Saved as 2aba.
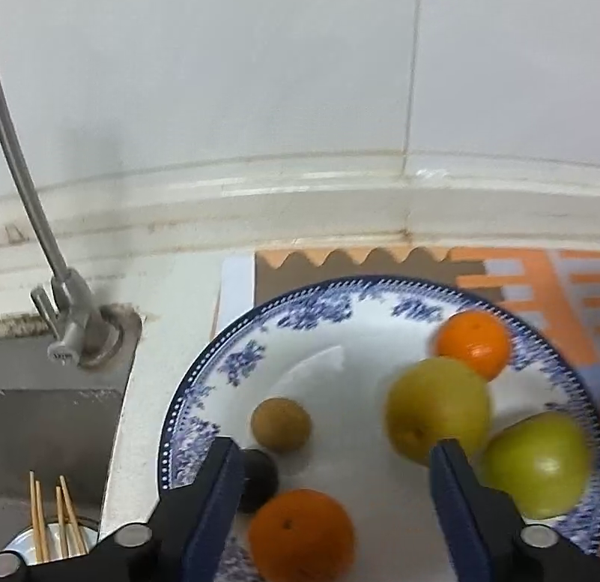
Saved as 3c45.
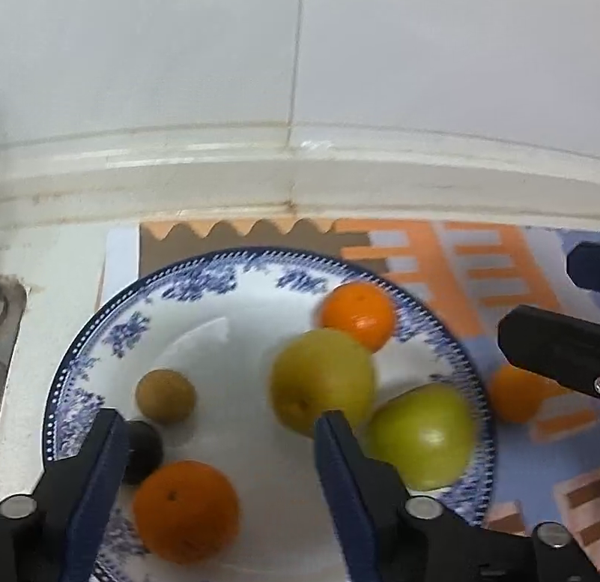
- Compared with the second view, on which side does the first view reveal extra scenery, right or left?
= left
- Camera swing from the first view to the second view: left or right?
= right
